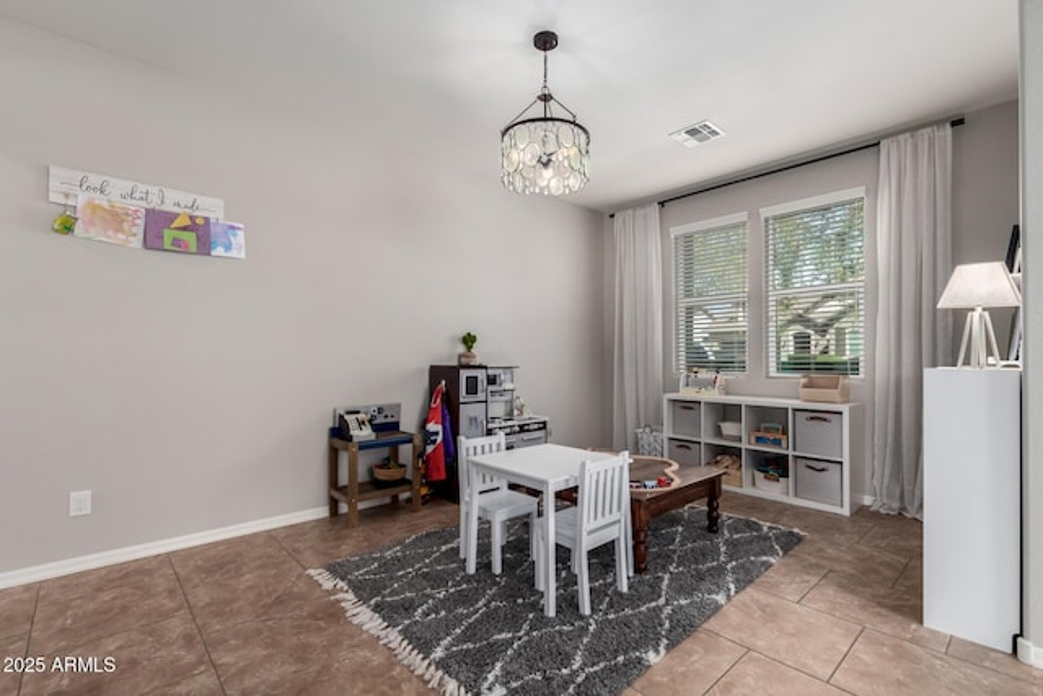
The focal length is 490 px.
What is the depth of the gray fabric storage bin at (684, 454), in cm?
463.5
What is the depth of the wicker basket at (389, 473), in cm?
372.9
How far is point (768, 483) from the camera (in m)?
4.066
